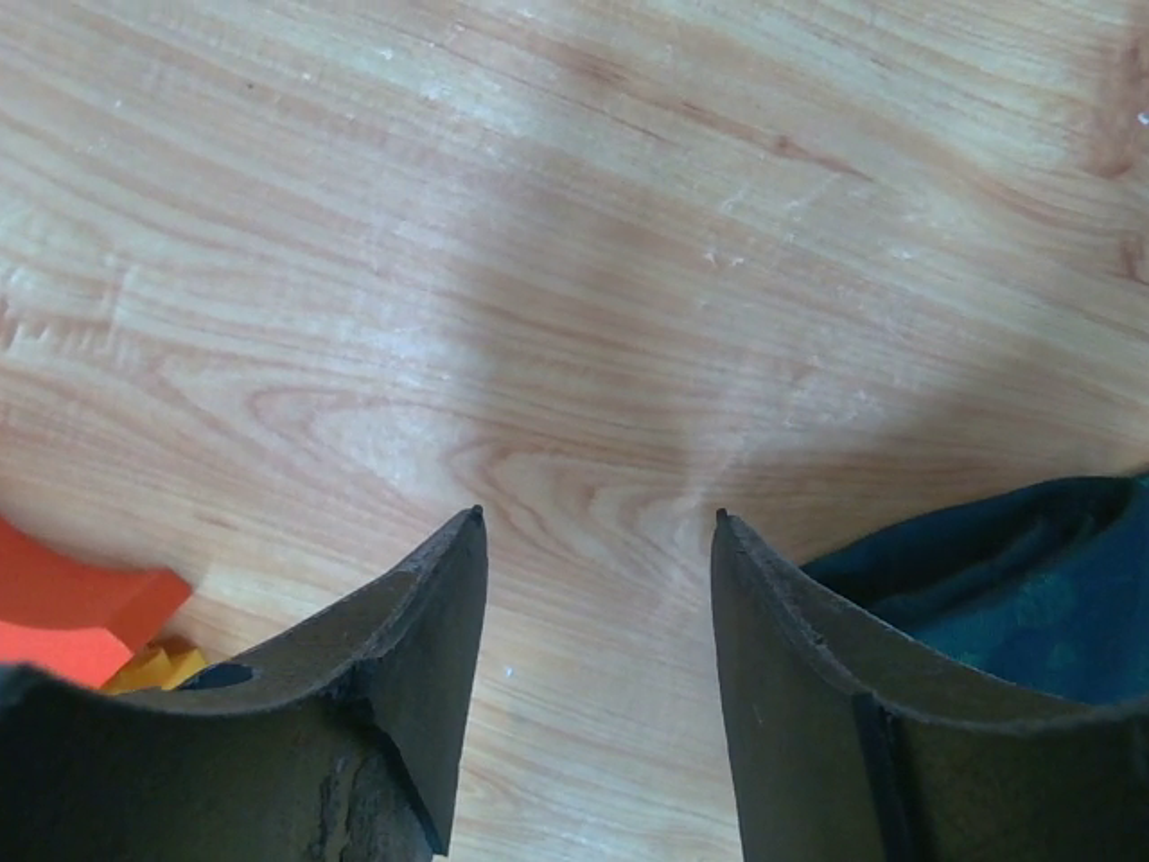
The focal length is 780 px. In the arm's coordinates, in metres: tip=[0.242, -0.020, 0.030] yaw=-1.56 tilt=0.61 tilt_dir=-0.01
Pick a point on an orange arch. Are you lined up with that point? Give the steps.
Orange arch: at (40, 609)
Where the gripper would land if lowered straight down: (597, 487)
Error right in the image ≈ -0.113 m
Error up in the image ≈ -0.020 m
Image right, in the arm's axes = (cos(yaw), sin(yaw)) = (cos(-1.56), sin(-1.56)) = (0.011, -1.000)
Image up, in the arm's axes = (-sin(yaw), cos(yaw)) = (1.000, 0.011)
Move = error right * image right + error up * image up = -0.113 * (0.011, -1.000) + (-0.020) * (1.000, 0.011) = (-0.021, 0.113) m
Target = tip + move = (0.242, -0.020) + (-0.021, 0.113) = (0.221, 0.093) m
Distance to move = sqrt((-0.021)^2 + 0.113^2) = 0.115 m
Lined up (within 0.02 m)? 0.115 >= 0.02, so no
